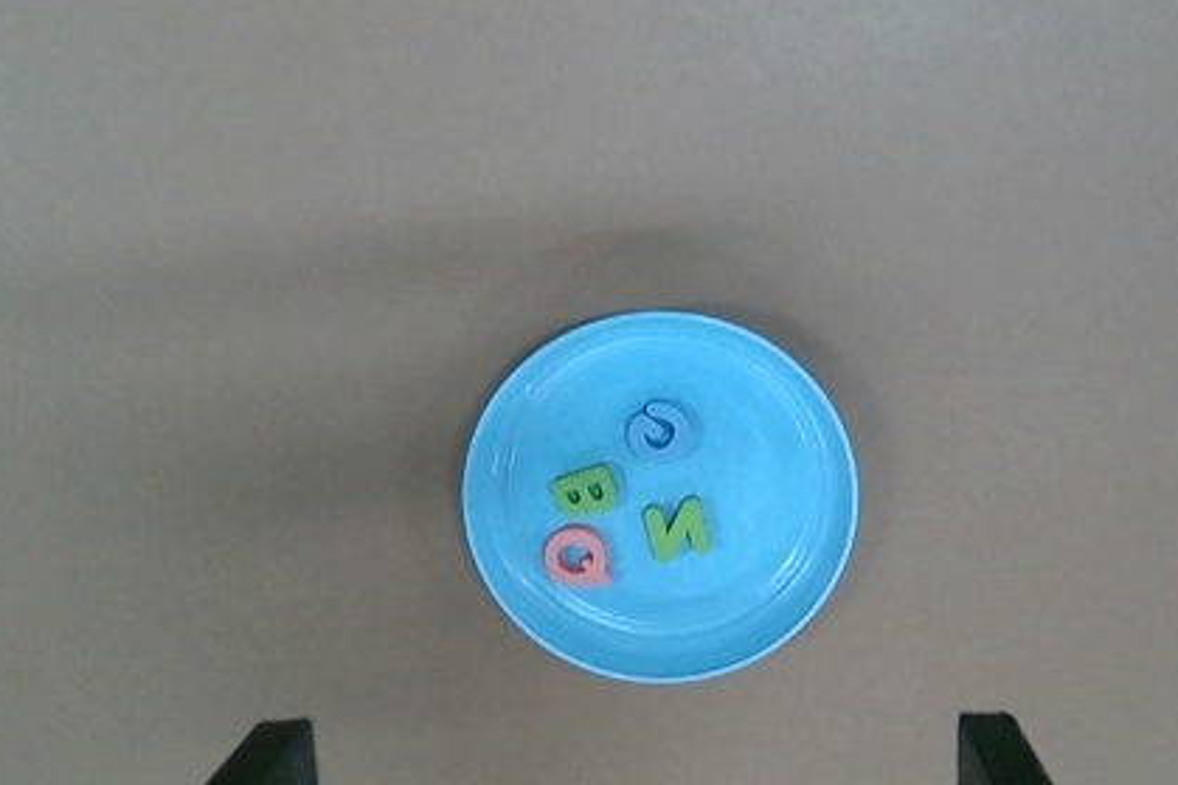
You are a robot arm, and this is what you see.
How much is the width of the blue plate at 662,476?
About 0.196 metres across.
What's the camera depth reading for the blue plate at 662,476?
It's 0.563 metres away.
